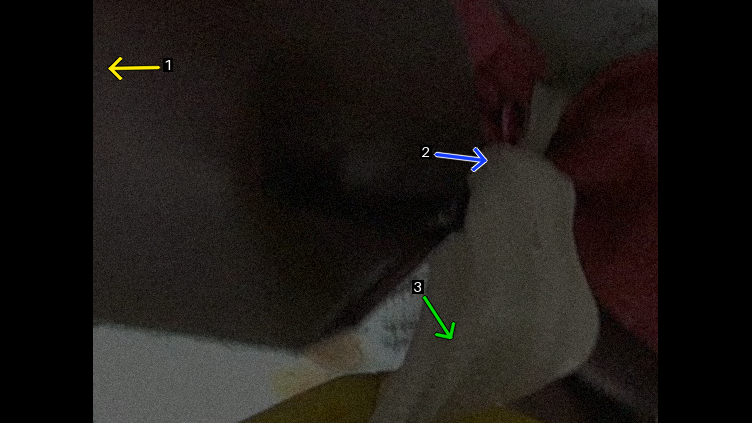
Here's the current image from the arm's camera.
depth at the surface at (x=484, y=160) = 0.10 m.
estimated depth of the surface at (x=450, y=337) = 0.08 m.
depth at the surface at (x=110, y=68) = 0.08 m.
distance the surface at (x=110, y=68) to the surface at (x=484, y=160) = 0.05 m.
